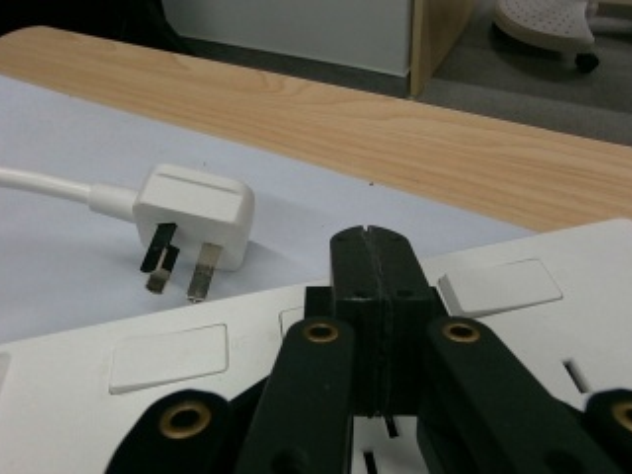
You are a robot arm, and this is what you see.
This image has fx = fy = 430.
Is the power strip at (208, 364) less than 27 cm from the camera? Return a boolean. true
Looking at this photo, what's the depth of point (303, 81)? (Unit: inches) 11.2
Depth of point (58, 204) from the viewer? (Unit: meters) 0.197
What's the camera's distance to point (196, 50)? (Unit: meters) 1.588
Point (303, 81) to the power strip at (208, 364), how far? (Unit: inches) 8.8
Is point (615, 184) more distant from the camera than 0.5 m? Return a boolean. false
